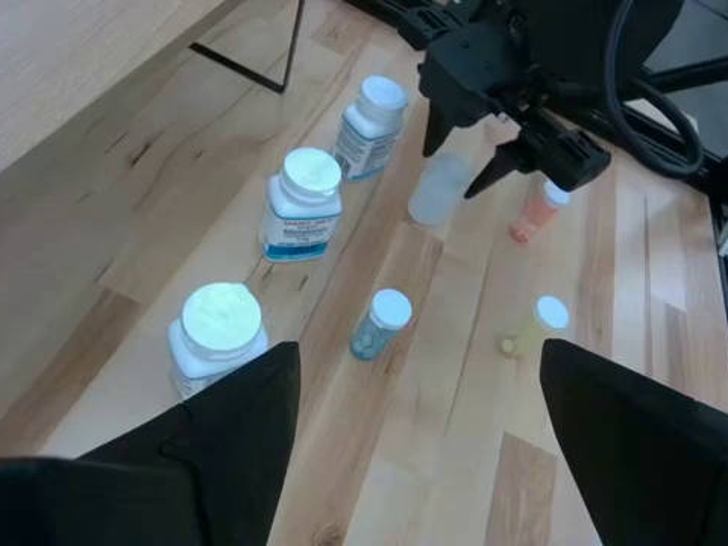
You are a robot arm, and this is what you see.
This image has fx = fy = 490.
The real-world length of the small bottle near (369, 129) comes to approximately 4 inches.
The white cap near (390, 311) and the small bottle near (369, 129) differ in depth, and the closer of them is the white cap.
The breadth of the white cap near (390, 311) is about 1 inch.
